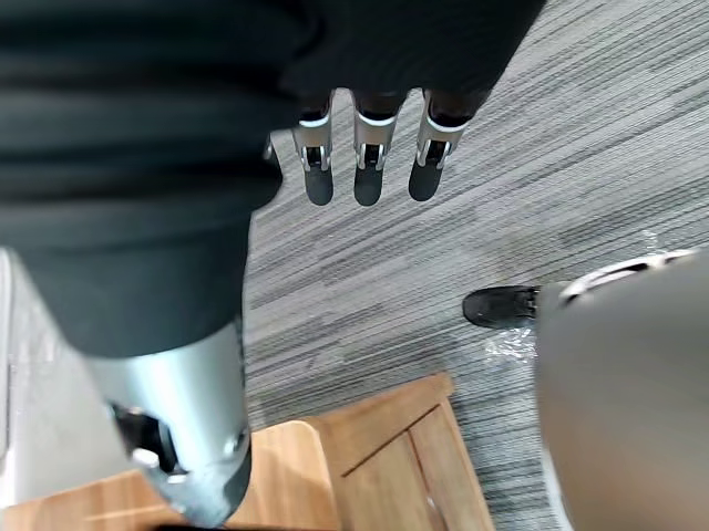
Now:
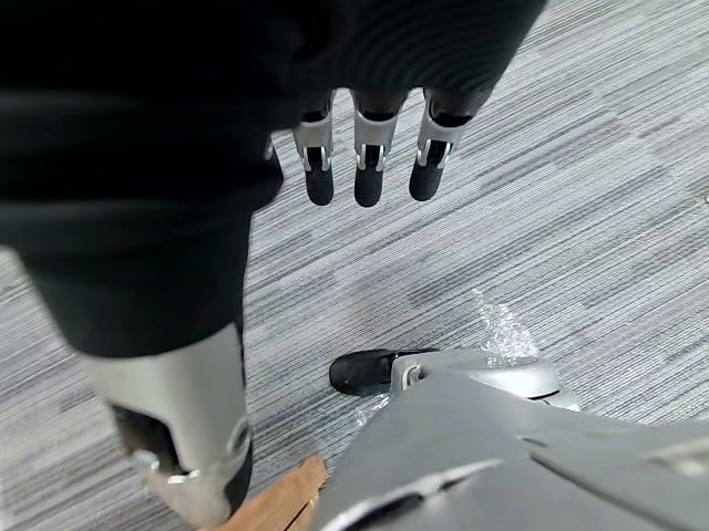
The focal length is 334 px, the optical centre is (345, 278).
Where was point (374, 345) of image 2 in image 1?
[513, 282]
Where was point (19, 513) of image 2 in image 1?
hidden
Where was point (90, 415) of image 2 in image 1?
[268, 314]
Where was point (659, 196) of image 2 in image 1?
out of view
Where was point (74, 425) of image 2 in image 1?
[258, 320]
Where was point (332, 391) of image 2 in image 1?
[464, 320]
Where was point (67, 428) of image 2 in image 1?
[253, 321]
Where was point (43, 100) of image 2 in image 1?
on the gripper
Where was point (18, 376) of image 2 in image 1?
hidden
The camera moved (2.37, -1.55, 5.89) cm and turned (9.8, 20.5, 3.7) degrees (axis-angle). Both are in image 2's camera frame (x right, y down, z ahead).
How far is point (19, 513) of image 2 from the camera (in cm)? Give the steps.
In image 1: hidden, so can't triangulate
Estimated depth ≈ 56.9 cm
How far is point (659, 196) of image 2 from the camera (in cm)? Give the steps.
In image 1: out of view, so can't triangulate
Estimated depth ≈ 58.6 cm
